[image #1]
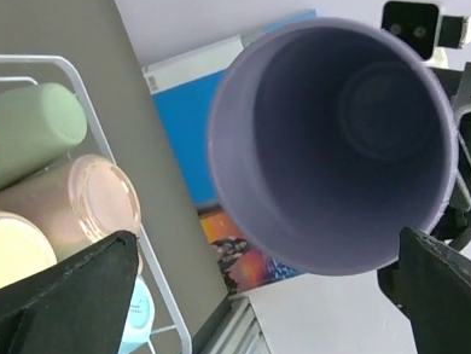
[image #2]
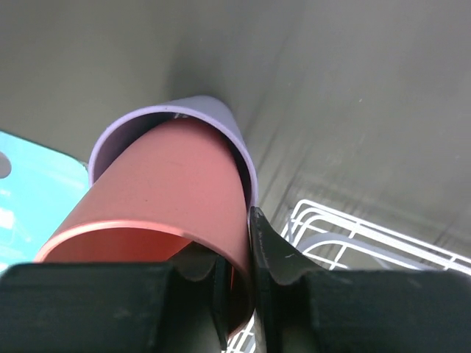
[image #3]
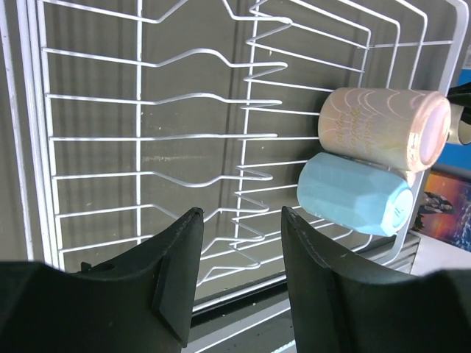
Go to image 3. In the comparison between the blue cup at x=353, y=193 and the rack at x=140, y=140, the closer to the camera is the rack.
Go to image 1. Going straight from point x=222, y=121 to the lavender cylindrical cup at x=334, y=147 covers 8.2 cm.
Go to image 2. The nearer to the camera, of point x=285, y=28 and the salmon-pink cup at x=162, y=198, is the salmon-pink cup at x=162, y=198.
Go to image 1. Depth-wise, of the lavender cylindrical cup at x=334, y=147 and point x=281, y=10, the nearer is the lavender cylindrical cup at x=334, y=147.
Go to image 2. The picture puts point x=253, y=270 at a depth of 9.8 cm.
